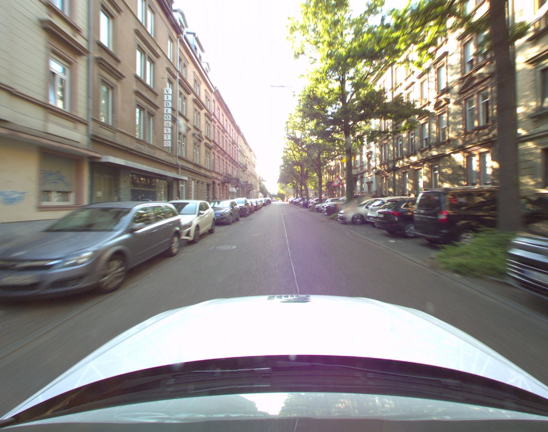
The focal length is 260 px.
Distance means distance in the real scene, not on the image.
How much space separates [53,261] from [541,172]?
55.1 ft

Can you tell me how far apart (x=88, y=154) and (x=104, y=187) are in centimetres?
260

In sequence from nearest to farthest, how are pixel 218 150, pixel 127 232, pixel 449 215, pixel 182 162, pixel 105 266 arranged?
pixel 105 266 < pixel 127 232 < pixel 449 215 < pixel 182 162 < pixel 218 150

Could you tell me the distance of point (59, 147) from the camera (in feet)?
30.4

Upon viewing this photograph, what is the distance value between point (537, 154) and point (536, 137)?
727 millimetres

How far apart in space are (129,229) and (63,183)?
7855mm

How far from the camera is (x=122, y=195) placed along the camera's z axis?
14048mm

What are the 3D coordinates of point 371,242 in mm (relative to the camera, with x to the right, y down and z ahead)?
(3345, 869, 8947)

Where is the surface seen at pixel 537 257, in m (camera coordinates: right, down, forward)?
(3.27, 0.51, 3.17)

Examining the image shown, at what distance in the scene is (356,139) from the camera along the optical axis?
17.4 metres

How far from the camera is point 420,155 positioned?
20.9 meters

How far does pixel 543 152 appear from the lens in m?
10.9

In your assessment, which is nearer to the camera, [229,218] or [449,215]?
[449,215]

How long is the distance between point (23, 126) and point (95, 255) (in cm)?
754

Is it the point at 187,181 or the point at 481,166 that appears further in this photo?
the point at 187,181

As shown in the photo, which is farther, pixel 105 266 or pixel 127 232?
pixel 127 232

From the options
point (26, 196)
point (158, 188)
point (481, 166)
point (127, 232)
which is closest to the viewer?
point (127, 232)

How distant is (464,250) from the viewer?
18.1ft

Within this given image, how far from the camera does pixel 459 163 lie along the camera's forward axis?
1616cm

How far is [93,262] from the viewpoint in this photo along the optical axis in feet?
13.7

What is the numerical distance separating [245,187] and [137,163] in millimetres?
43824

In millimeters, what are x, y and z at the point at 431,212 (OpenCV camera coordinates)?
(4440, -99, 7209)

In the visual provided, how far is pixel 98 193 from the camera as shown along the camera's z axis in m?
12.6
